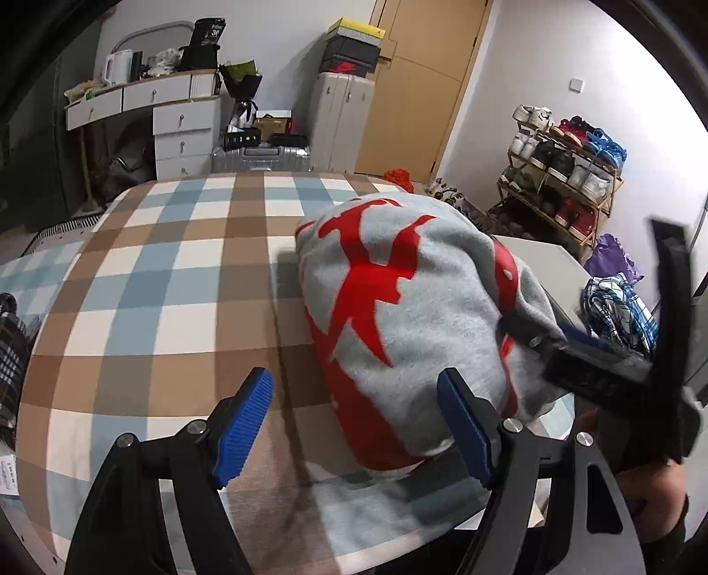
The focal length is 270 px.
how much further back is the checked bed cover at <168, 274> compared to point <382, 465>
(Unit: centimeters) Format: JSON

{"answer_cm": 12.8}

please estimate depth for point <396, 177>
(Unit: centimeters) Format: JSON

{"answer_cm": 156.9}

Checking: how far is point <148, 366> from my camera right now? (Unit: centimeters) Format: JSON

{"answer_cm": 18.4}

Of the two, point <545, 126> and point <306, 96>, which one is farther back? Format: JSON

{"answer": "point <306, 96>"}

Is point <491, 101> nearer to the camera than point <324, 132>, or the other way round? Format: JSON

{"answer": "point <324, 132>"}

